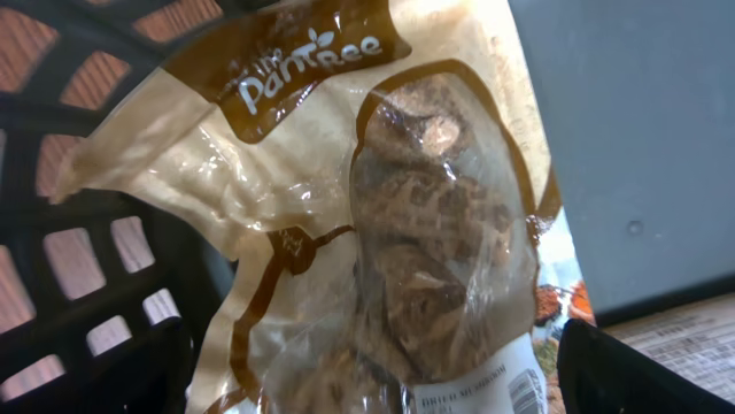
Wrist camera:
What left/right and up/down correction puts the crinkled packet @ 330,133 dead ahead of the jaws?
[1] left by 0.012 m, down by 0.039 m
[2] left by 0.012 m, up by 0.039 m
2
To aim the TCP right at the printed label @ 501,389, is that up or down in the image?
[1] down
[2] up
1
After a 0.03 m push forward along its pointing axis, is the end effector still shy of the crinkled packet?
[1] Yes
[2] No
1
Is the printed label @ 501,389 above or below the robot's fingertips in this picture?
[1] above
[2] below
2
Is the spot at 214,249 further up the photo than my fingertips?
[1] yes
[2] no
1
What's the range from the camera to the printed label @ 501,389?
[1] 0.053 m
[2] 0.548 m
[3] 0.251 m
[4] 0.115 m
4
